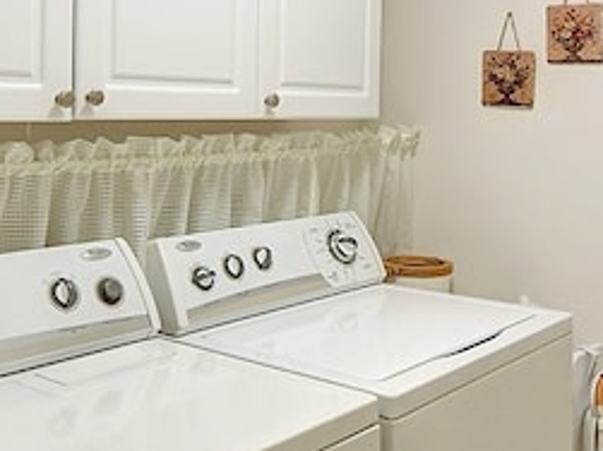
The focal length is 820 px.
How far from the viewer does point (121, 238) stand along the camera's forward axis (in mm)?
1704

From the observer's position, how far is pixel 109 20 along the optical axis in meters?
1.47

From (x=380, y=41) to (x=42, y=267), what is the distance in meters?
1.24

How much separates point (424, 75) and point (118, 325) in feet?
4.34

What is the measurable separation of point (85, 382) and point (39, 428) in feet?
0.60

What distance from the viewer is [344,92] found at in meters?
2.03

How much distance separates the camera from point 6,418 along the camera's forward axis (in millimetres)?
1181

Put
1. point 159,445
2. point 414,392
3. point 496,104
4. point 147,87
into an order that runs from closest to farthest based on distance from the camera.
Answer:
point 159,445
point 414,392
point 147,87
point 496,104

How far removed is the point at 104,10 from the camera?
1.46 m

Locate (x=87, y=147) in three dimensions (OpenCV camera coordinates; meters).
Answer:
(-0.41, -0.16, 1.60)

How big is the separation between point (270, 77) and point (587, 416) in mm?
1087

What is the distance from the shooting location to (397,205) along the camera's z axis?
2.47m

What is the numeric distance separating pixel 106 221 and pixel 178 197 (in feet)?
0.64

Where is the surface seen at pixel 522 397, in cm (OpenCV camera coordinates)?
(42, 32, 159)

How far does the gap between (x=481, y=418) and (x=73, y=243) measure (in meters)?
0.83

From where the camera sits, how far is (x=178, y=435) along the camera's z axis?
1106 millimetres

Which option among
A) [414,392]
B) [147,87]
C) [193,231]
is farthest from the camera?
[193,231]

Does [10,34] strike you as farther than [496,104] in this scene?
No

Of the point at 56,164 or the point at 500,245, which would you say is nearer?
the point at 56,164

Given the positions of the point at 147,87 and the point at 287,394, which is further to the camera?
the point at 147,87

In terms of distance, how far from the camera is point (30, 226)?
1573 millimetres

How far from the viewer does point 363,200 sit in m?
2.35

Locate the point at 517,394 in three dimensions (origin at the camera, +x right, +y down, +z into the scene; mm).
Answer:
(407, 311, 1570)
